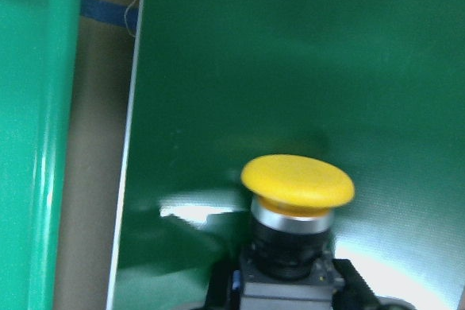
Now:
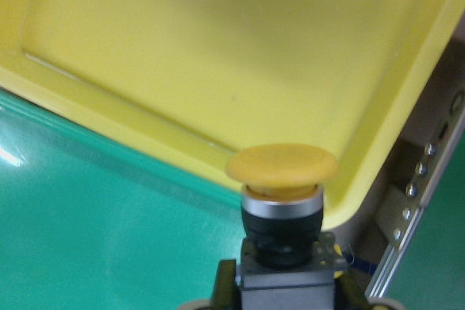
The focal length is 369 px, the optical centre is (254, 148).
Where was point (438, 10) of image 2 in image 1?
out of view
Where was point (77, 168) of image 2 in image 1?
out of view
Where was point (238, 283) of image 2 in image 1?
moved
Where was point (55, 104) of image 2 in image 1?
out of view
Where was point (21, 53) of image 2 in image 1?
out of view
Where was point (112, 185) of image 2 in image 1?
out of view
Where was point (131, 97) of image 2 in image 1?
out of view
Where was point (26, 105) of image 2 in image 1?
out of view
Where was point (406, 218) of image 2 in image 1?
out of view
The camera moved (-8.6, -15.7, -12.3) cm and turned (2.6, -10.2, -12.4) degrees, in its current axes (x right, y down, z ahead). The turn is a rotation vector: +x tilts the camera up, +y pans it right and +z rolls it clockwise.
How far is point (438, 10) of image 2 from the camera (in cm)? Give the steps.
Match in image 1: out of view, so can't triangulate
Depth ≈ 25.3 cm
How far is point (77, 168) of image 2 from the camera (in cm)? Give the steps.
Match in image 1: out of view, so can't triangulate
Depth ≈ 31.5 cm
